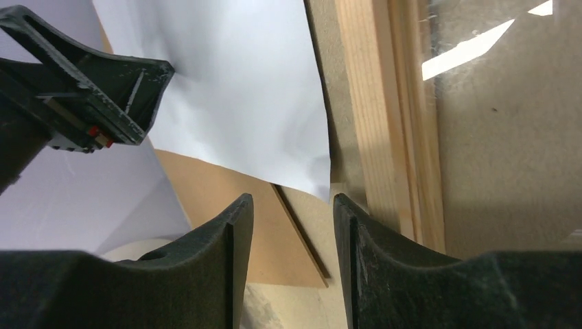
### Could you estimate how far the white sheet at (241,120) is from the fingertips of the gripper, in cm? Don't use digits.
Nine centimetres

